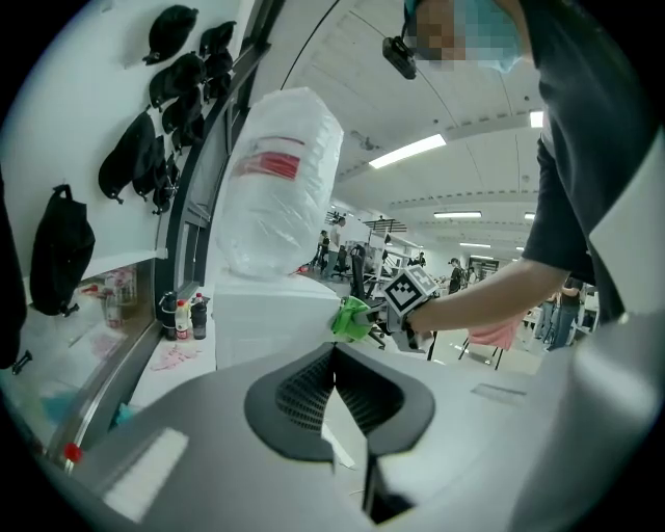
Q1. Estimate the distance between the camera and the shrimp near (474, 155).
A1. not found

